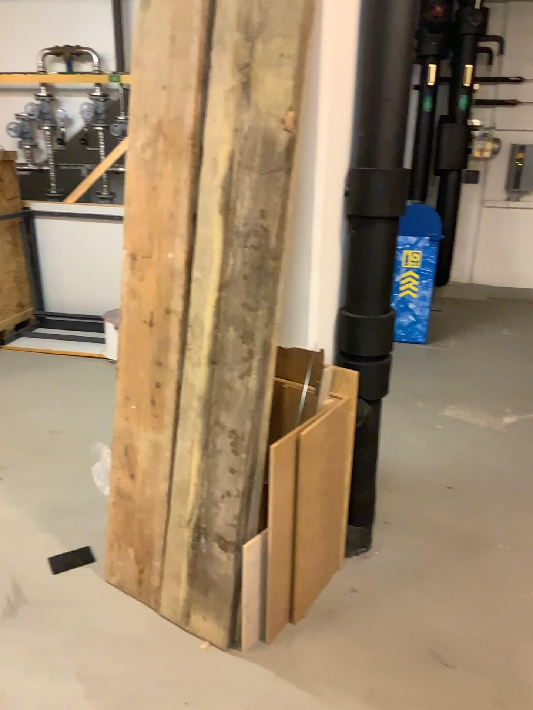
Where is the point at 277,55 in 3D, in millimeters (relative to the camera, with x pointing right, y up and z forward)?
(31, 741, 1495)

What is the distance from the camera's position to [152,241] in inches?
70.7

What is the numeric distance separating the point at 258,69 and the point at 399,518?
1.85m

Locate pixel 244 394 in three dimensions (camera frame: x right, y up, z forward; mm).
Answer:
(-61, -134, 1695)

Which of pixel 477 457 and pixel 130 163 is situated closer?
pixel 130 163

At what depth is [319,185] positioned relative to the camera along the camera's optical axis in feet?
6.23

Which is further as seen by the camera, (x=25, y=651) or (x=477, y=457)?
(x=477, y=457)

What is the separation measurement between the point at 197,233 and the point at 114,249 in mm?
3042

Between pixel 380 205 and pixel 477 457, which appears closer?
pixel 380 205

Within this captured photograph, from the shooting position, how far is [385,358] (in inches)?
83.0

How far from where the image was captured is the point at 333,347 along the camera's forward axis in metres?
2.03

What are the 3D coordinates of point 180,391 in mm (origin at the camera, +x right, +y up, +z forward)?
(-259, -134, 1796)

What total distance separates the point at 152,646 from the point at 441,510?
1.35m

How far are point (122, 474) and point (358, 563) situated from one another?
955 millimetres

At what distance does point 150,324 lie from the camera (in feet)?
6.05

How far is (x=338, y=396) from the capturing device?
78.0 inches

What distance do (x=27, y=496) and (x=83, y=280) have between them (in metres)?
2.48

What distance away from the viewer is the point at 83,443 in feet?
10.0

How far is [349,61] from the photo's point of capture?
6.09 ft

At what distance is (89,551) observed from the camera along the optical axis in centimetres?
222

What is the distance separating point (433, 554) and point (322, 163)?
1.52 m

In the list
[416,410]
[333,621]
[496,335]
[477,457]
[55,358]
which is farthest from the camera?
[496,335]

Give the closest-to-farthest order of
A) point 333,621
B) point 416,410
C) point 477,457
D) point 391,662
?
point 391,662 < point 333,621 < point 477,457 < point 416,410
